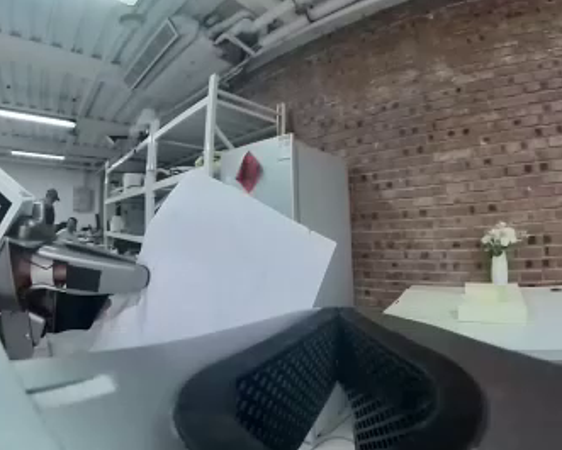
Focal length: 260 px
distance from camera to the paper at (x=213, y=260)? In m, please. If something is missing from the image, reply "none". about 0.26 m
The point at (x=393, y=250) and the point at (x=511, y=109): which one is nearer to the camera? the point at (x=511, y=109)
